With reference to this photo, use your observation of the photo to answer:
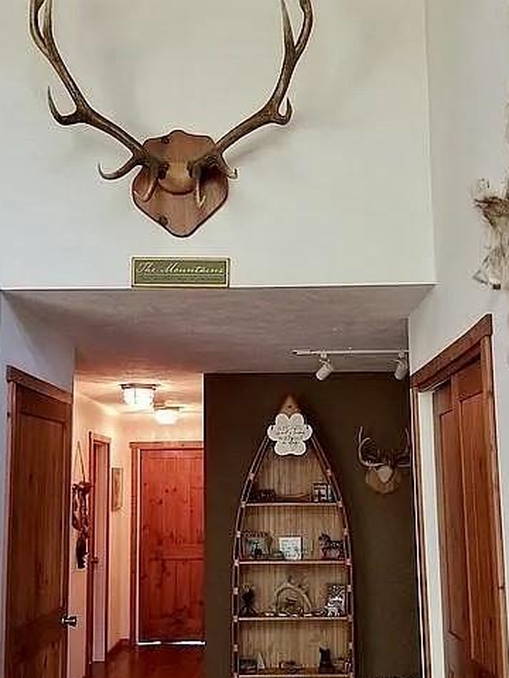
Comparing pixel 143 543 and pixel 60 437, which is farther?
pixel 143 543

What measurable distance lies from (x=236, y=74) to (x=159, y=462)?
606 cm

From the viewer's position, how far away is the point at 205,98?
11.3 ft

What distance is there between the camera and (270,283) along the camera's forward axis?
333 cm

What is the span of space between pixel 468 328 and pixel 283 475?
307 cm

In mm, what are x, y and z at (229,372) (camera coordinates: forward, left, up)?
(5730, 166, -224)

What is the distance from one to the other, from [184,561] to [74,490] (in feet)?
8.37

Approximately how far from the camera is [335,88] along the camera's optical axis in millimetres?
3457

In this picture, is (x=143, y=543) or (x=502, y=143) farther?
(x=143, y=543)

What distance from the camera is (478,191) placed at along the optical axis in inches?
86.3

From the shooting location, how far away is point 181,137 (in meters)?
3.42

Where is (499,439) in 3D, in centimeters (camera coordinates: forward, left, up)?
(241, -69, -29)

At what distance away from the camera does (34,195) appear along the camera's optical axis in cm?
338

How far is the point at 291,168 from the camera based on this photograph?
3.40 meters

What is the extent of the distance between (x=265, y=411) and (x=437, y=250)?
2.74 metres

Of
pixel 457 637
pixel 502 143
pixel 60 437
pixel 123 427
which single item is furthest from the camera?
pixel 123 427

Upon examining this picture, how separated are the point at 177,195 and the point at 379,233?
2.62ft

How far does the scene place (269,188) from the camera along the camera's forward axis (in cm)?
340

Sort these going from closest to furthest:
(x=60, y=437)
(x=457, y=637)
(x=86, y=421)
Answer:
(x=457, y=637)
(x=60, y=437)
(x=86, y=421)

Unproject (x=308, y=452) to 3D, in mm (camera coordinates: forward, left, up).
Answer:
(5662, -361, -757)

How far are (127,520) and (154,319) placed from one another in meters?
5.21

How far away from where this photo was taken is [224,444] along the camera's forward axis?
5.77m

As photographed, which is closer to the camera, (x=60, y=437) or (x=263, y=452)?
(x=60, y=437)
